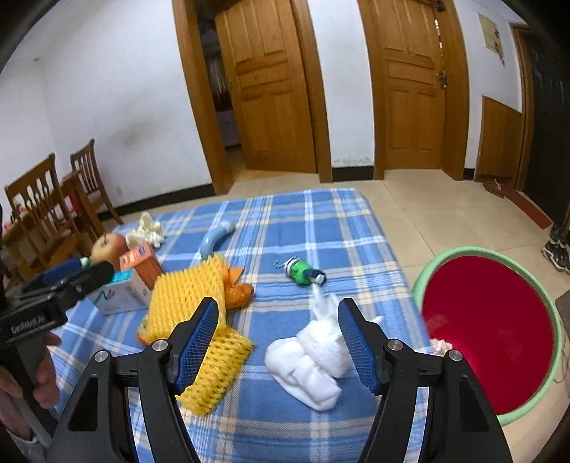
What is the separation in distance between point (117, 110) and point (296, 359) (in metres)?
2.243

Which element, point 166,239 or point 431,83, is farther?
point 431,83

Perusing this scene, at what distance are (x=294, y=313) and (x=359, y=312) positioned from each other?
0.105 metres

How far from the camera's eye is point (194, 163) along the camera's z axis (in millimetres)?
1661

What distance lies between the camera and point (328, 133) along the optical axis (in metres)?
1.456

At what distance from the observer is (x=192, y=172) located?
1713mm

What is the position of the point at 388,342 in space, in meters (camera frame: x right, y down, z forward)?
(0.043, 0.039, 0.073)

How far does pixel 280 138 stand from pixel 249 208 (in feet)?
5.597

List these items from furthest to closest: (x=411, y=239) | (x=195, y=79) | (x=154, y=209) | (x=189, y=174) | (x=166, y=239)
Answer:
(x=154, y=209) → (x=189, y=174) → (x=195, y=79) → (x=411, y=239) → (x=166, y=239)

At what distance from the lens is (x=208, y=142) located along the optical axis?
1.547 metres

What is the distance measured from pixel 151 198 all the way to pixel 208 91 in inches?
45.53

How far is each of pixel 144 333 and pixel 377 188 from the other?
1682 mm

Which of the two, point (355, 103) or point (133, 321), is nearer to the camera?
point (133, 321)

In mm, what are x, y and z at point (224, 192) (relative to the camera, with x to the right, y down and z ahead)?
(-484, -445, 1840)

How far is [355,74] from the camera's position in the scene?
114.0 cm

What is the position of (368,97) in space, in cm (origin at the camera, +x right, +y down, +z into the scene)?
(63.8, -105.4, 123.8)

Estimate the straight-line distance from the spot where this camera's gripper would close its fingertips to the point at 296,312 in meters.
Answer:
0.071

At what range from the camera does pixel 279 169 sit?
2032mm

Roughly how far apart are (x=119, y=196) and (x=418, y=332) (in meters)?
2.575

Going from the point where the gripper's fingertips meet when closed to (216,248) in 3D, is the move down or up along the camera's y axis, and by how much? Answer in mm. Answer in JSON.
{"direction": "up", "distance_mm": 30}

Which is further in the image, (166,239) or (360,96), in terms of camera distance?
(360,96)

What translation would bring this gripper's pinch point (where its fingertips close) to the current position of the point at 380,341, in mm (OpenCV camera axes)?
(39, 3, -53)

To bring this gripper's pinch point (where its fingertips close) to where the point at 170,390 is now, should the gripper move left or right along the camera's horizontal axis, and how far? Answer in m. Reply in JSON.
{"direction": "left", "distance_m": 0.037}

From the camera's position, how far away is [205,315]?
96 millimetres

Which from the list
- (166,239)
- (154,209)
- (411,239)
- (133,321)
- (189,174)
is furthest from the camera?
(154,209)

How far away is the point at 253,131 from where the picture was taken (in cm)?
189.8

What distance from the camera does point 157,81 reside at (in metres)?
1.178
